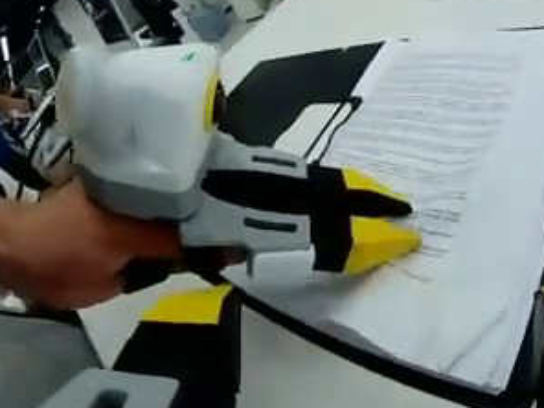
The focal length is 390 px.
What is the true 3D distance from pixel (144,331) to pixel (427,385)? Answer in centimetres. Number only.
14.8
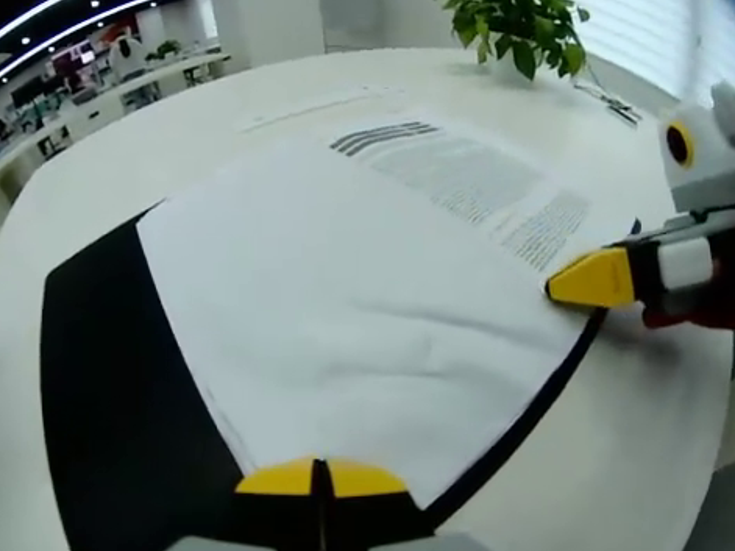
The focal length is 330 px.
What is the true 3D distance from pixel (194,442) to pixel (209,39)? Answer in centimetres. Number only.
674.7
